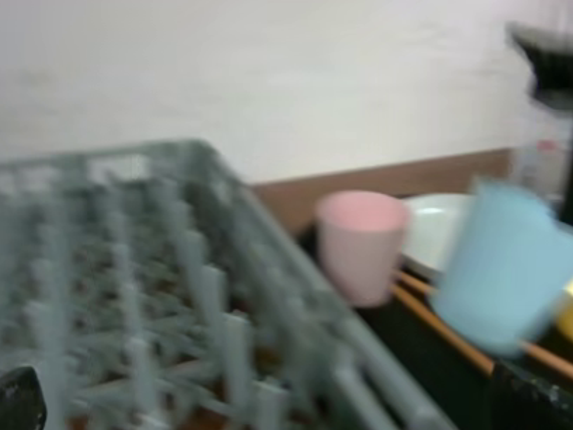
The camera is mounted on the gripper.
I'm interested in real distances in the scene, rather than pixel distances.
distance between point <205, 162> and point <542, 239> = 358 mm
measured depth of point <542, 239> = 237 mm
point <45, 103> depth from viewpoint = 527 mm
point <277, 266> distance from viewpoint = 337 mm
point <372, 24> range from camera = 633 mm
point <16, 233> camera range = 454 mm
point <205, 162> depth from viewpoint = 509 mm
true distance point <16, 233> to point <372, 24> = 515 mm
